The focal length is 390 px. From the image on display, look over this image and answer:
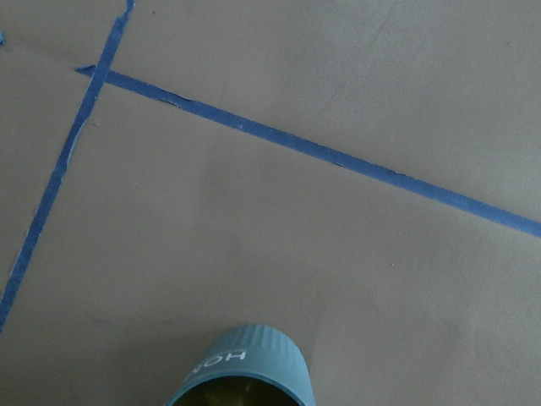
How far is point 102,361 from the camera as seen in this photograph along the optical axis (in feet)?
0.923

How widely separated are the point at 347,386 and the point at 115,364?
0.548 feet

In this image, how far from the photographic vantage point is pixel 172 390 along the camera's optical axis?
10.99 inches

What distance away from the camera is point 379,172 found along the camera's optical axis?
0.284 metres

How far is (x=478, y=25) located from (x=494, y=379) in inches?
10.06

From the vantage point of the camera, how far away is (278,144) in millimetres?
287

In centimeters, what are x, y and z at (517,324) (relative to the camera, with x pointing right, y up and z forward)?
(17.5, -8.7, 27.6)

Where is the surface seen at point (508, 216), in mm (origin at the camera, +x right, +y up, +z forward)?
(170, -10, 280)

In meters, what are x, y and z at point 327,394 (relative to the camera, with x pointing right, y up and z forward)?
(0.040, -0.137, 0.277)

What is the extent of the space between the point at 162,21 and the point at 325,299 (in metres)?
0.239

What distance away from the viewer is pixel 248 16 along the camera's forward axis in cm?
29.2

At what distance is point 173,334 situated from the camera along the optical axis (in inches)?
11.08

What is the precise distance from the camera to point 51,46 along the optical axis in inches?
11.59

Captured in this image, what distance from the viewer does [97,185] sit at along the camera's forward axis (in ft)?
0.945

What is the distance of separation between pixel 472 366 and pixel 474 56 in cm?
22.4

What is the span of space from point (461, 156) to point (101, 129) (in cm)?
26.5

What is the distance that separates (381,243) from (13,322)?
0.900ft

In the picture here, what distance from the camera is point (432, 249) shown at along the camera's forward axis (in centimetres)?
28.0
